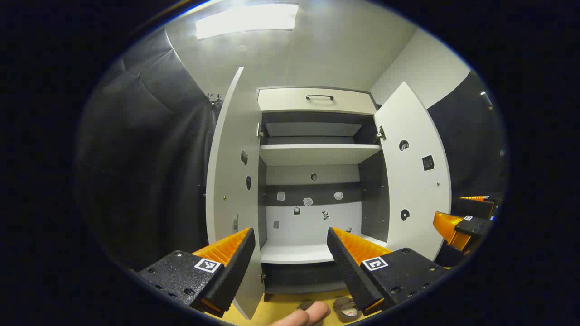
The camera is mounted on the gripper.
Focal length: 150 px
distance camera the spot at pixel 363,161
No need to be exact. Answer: 654 mm
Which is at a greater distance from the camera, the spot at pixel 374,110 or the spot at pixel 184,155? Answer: the spot at pixel 184,155
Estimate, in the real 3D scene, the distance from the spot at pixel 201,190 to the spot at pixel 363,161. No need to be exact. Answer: 883 mm
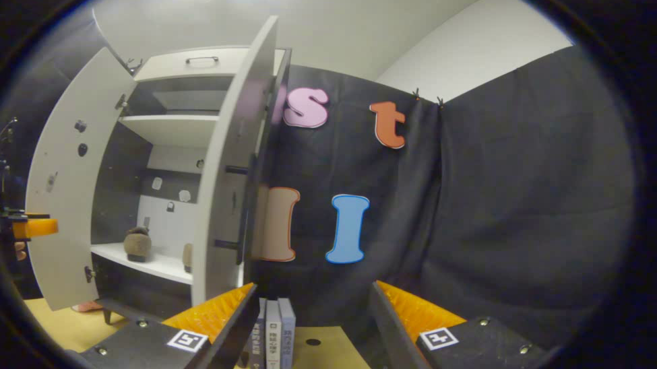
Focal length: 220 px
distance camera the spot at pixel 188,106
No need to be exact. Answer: 651 mm
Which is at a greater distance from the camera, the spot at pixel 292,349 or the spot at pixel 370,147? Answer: the spot at pixel 370,147
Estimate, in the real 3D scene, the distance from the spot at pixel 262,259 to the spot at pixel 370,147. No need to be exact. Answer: 698 mm
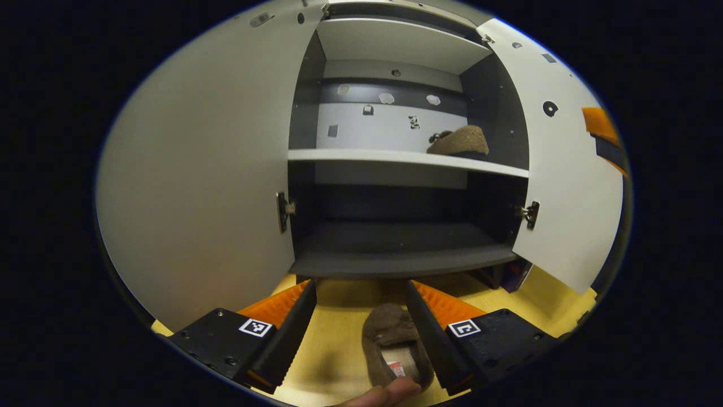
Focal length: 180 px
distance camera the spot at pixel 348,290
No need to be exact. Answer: 354 mm
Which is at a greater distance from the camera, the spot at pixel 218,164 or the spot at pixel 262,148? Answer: the spot at pixel 262,148
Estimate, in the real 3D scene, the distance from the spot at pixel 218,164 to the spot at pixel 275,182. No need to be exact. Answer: 100 mm
